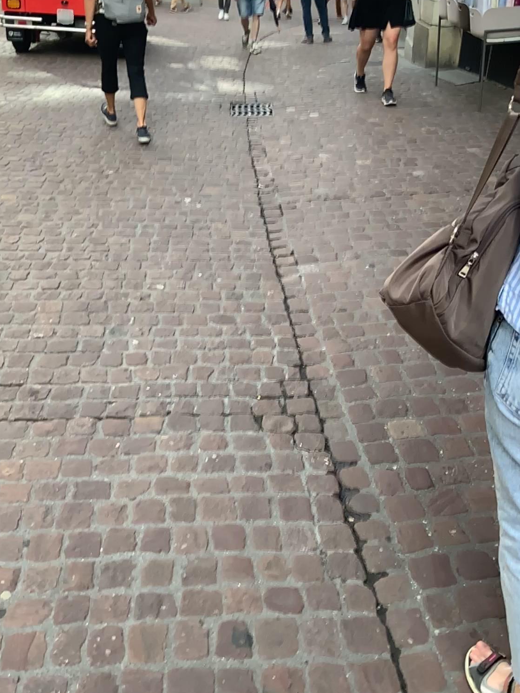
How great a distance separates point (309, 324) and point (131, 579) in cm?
149

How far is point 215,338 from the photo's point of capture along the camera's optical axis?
2.98m

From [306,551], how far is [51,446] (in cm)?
87

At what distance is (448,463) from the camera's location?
2309 millimetres

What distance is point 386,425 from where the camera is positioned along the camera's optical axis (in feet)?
8.16

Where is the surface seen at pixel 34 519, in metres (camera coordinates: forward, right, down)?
(2.05, -0.62, 0.47)

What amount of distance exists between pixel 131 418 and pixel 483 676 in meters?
1.37

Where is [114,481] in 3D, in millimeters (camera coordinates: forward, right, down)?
(2202, -430, 398)

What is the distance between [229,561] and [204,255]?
80.4 inches

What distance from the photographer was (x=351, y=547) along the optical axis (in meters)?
2.03

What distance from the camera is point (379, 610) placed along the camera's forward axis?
185 centimetres

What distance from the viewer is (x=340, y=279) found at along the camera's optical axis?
3.48m

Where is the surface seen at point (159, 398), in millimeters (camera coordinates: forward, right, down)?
(2594, -350, 179)

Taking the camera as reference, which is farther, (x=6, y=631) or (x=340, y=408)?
(x=340, y=408)

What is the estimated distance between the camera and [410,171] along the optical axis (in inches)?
194

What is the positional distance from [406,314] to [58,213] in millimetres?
3293

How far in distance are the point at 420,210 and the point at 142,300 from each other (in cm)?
185

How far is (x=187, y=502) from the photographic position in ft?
7.04

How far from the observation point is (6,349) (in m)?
2.84
